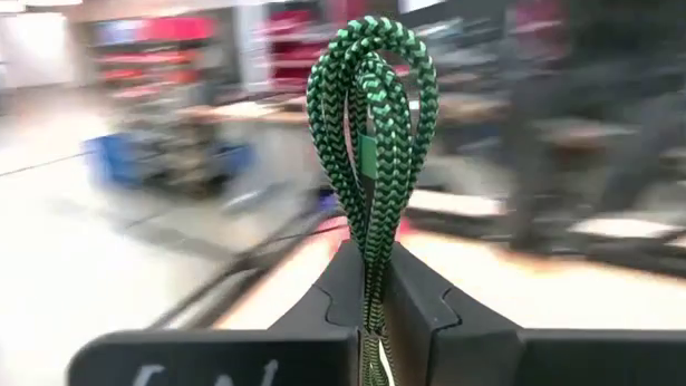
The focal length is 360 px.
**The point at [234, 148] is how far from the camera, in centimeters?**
322.9 cm

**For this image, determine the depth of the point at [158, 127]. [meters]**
2.989 m

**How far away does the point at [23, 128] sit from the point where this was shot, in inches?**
147.2 in

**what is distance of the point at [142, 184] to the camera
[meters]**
3.334 m

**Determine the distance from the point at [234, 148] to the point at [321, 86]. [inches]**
130.3 in

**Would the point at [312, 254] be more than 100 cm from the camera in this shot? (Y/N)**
N

